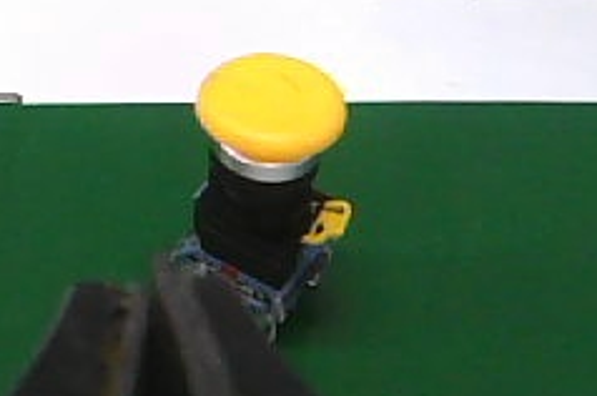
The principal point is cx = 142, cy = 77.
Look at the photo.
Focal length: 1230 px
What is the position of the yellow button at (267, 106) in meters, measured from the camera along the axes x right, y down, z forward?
(0.031, 0.007, 0.308)
